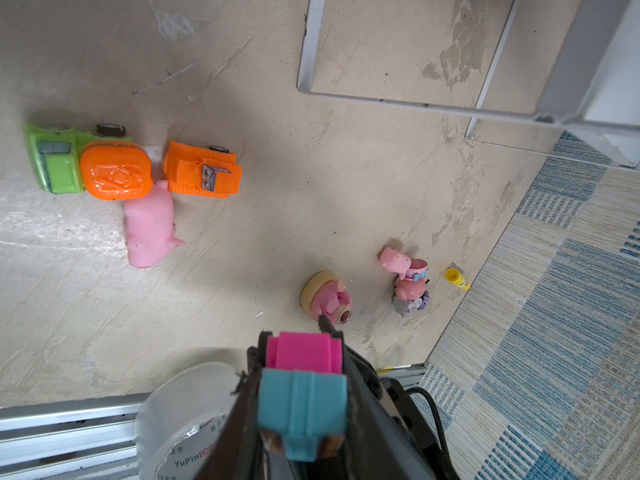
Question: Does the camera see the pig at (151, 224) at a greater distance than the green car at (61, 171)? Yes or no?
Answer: Yes.

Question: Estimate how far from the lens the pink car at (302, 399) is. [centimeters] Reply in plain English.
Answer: The distance between the lens and the pink car at (302, 399) is 7.5 cm.

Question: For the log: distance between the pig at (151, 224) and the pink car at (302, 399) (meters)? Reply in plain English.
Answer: The 3D distance between the pig at (151, 224) and the pink car at (302, 399) comes to 0.126 m.

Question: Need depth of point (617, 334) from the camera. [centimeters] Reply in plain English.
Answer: Point (617, 334) has a depth from the camera of 56.7 cm.

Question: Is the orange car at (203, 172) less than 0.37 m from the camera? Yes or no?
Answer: Yes.

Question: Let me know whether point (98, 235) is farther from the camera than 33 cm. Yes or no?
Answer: No.

